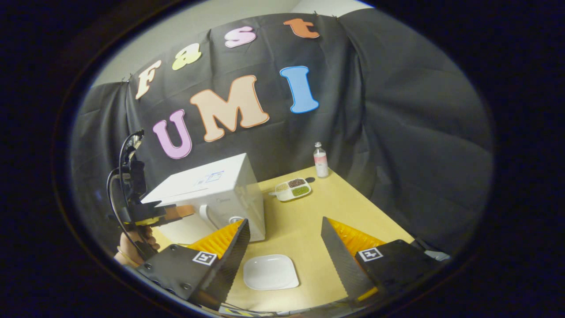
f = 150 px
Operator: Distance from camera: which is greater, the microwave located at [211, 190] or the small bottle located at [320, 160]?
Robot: The small bottle
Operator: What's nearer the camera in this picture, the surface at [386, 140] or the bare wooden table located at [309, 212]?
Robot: The bare wooden table located at [309, 212]
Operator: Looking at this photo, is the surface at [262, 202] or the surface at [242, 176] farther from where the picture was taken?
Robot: The surface at [262, 202]
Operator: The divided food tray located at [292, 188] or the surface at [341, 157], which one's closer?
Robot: The divided food tray located at [292, 188]
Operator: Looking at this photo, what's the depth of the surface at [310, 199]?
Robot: Approximately 21.1 inches
